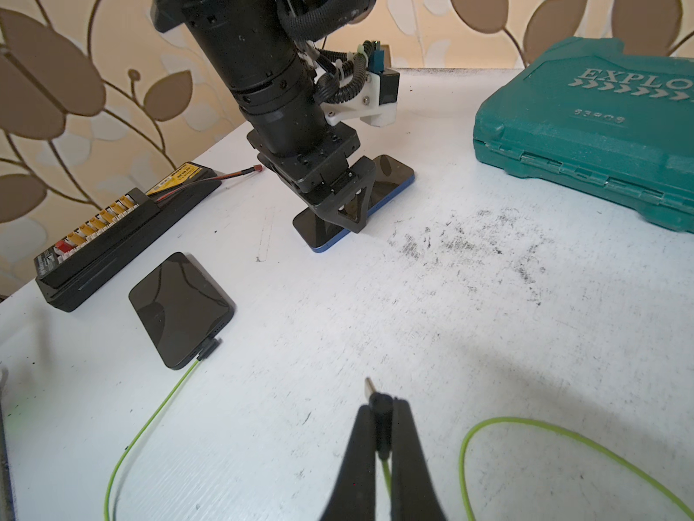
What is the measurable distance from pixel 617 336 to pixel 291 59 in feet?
0.962

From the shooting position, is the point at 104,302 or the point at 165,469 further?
the point at 104,302

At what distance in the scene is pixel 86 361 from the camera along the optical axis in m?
0.336

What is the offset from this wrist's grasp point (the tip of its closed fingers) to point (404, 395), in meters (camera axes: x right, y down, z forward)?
(0.031, 0.040, 0.110)

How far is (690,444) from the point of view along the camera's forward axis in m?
0.139

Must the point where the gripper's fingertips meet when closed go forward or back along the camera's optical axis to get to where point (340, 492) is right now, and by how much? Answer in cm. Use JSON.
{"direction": "back", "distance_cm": 3.1}

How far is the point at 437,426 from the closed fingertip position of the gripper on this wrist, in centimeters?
11.6

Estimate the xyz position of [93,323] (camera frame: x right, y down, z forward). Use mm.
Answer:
(-292, 68, 372)

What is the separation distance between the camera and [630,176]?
203mm

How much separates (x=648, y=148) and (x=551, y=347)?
6.21 inches

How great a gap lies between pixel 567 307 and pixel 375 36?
0.552 m

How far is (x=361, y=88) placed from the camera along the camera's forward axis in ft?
0.871

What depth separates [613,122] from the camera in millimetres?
219

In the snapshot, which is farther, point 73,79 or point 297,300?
point 73,79

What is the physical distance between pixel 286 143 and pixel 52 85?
0.479m

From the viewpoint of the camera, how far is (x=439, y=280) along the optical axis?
251 mm

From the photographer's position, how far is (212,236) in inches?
15.95

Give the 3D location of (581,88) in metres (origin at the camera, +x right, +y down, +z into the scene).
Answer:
(0.230, -0.158, 0.260)

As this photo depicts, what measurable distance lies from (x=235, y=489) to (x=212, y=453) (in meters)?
0.033

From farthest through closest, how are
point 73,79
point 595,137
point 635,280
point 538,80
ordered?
1. point 73,79
2. point 538,80
3. point 595,137
4. point 635,280

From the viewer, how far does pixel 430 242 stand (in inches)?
10.97

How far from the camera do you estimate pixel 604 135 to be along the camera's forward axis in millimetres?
214

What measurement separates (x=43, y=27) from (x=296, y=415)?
617 mm

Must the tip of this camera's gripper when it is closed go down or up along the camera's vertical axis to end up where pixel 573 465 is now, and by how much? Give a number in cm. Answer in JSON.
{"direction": "down", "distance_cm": 5.8}

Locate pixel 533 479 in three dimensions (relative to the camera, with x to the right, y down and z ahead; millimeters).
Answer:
(105, 114, 155)

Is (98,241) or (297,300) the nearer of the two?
(297,300)

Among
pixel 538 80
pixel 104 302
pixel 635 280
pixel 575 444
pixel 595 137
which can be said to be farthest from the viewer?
pixel 104 302
